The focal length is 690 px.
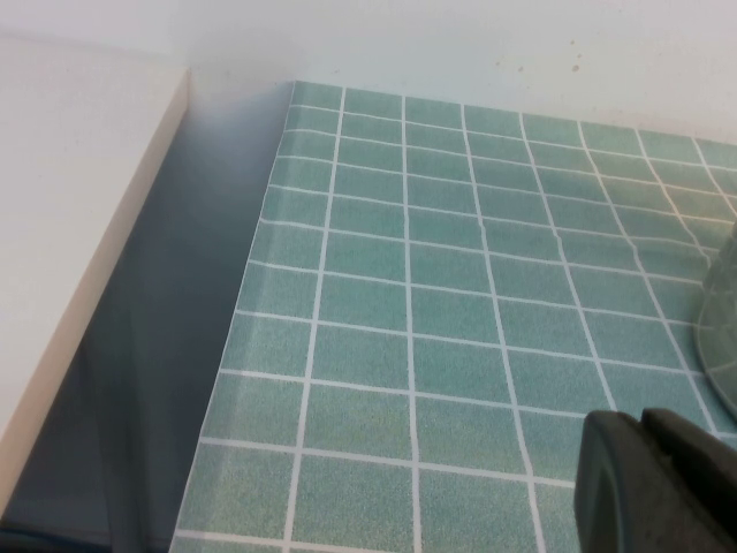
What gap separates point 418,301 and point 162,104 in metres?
0.270

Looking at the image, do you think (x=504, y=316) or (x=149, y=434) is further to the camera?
(x=149, y=434)

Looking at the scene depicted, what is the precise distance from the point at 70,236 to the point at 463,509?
0.254m

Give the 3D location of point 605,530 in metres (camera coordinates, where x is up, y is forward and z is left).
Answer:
(-0.034, 0.096, -0.033)

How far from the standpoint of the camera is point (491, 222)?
1.514 feet

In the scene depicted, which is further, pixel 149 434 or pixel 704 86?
pixel 149 434

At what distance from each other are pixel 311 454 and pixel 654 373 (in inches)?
7.52

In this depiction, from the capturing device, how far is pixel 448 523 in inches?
10.94

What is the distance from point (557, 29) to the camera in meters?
0.539

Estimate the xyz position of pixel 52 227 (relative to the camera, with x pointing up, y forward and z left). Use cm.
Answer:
(3.2, 38.7, 17.2)

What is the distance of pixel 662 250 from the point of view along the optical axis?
46.6 cm

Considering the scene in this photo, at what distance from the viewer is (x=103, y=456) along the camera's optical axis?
0.649 m

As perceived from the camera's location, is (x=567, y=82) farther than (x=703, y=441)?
Yes

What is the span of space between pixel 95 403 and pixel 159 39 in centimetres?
32.0

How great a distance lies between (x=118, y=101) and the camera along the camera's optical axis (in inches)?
20.24

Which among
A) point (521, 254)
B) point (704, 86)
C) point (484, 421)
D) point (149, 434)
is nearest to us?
point (484, 421)

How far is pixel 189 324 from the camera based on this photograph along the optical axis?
2.466 ft

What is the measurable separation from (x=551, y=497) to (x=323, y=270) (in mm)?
174

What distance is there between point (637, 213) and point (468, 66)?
0.178m

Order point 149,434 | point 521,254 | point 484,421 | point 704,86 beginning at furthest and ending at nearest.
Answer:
point 149,434 → point 704,86 → point 521,254 → point 484,421

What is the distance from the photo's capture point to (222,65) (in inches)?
22.52

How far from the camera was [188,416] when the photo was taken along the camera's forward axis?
76.3 cm

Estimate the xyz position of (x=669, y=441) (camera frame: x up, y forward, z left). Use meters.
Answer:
(-0.022, 0.098, -0.042)
